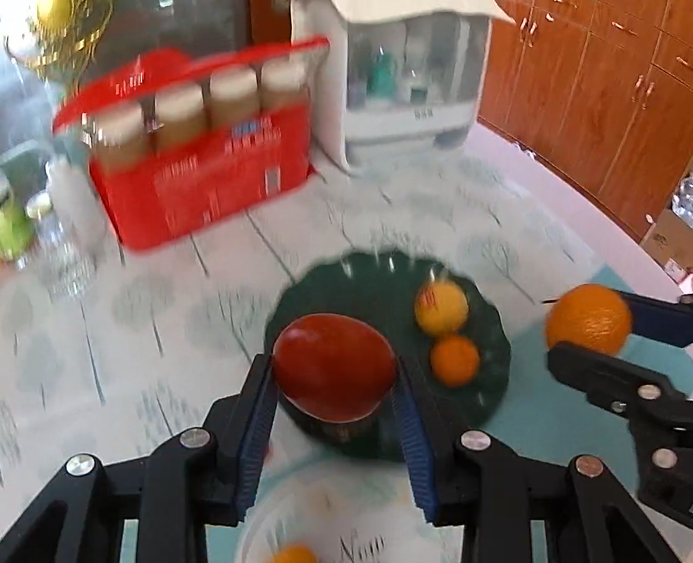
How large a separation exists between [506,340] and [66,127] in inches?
19.46

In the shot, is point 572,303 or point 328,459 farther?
point 328,459

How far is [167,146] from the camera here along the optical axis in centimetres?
36.8

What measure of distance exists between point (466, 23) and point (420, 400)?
0.550 meters

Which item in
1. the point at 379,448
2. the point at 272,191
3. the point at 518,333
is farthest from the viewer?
the point at 272,191

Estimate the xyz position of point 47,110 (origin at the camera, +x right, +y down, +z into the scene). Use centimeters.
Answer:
(-45.1, -25.7, 41.6)

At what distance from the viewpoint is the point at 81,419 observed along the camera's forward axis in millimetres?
309

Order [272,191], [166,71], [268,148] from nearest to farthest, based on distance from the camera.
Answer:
[166,71], [268,148], [272,191]

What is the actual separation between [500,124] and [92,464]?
2392 millimetres

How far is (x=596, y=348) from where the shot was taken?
13.0cm

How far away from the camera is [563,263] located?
18.82 inches

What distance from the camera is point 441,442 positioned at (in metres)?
0.080

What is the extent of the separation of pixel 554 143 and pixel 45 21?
7.034 ft

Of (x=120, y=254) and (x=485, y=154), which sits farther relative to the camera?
(x=485, y=154)

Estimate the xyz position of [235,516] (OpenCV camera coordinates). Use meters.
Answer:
(-0.022, 0.049, 0.067)

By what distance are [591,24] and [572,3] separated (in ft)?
0.461

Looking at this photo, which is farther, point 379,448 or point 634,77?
point 634,77

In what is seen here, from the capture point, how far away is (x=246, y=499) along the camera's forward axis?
0.241 feet

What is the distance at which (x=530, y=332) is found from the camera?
407mm

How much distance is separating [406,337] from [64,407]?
1.217 ft

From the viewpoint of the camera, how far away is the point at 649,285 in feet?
1.510

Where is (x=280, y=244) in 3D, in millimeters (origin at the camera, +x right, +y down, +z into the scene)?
(-82, -46, 477)

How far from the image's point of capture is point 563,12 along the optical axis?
1.319 metres
